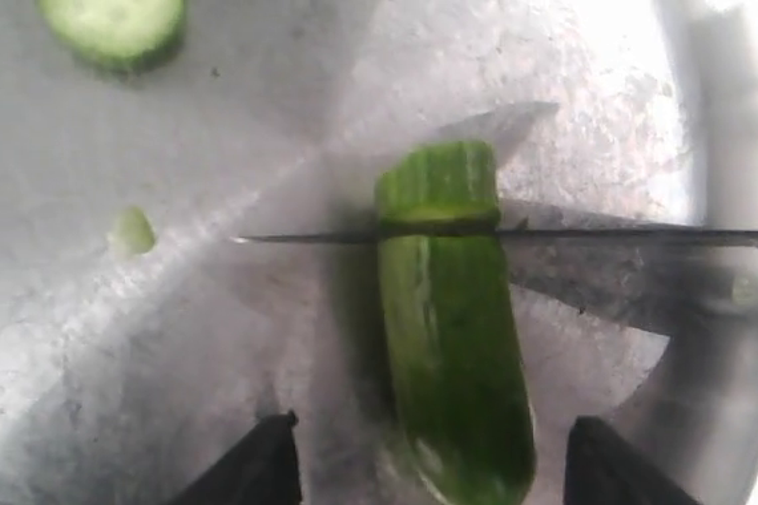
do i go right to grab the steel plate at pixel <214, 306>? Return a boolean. false
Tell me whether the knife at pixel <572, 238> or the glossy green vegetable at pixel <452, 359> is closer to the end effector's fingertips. glossy green vegetable
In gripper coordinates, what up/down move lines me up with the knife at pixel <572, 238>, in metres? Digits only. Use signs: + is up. +0.031
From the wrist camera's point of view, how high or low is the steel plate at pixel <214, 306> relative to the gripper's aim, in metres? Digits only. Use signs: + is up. +0.030
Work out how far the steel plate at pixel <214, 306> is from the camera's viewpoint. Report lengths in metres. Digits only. 0.113
